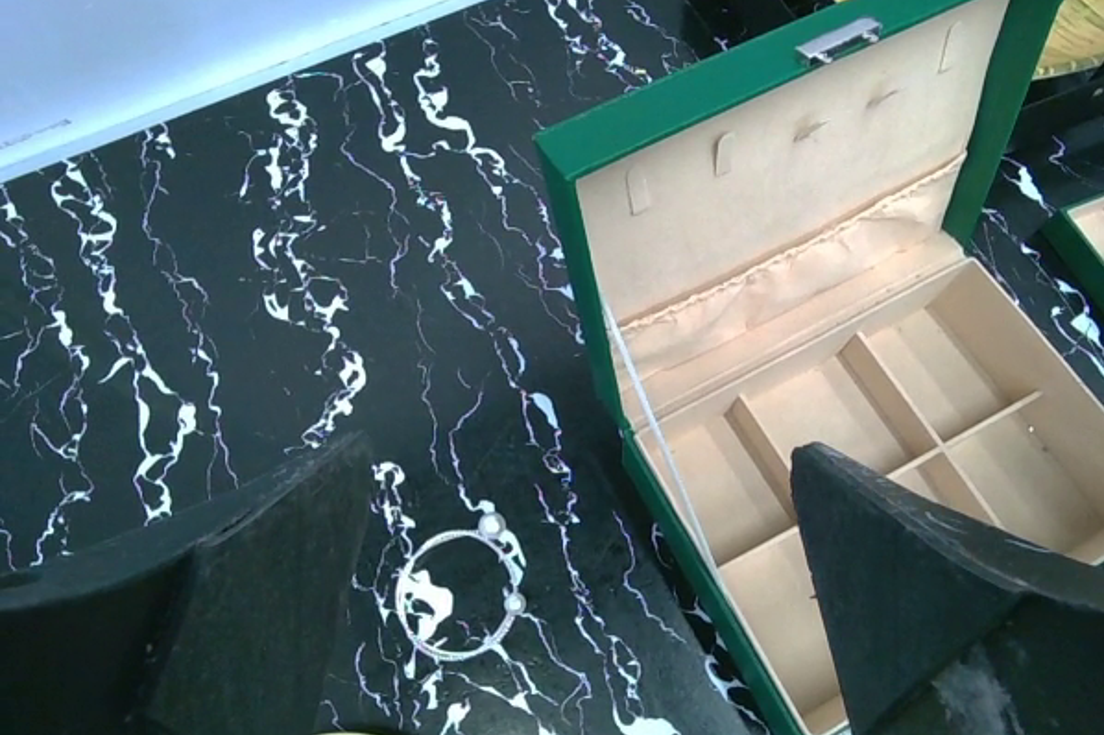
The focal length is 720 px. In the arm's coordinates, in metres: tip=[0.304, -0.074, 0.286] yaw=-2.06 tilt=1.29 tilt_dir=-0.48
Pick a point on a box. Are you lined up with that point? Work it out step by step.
Box: pixel (768, 209)
Spot straight below the gripper: (604, 602)
Gap right in the image ~ 0.079 m
Gap up in the image ~ 0.161 m
Image right, in the arm's axes = (cos(yaw), sin(yaw)) = (cos(-2.06), sin(-2.06)) = (-0.470, -0.883)
Image up, in the arm's axes = (-sin(yaw), cos(yaw)) = (0.883, -0.470)
Move = gap right * image right + gap up * image up = 0.079 * (-0.470, -0.883) + 0.161 * (0.883, -0.470) = (0.105, -0.145) m
Target = tip + move = (0.304, -0.074) + (0.105, -0.145) = (0.409, -0.219) m
Length of the move = sqrt(0.105**2 + (-0.145)**2) = 0.179 m
Lined up (within 0.02 m)? 0.179 >= 0.02, so no
